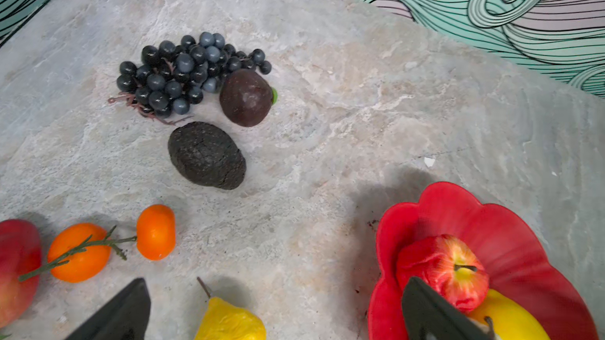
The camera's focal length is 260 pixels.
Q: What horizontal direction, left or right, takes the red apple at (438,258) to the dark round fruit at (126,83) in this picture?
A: left
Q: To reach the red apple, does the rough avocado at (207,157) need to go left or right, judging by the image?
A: right
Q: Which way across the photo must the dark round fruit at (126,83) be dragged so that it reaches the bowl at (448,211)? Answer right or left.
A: right
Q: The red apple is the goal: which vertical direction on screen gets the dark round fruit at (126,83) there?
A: down
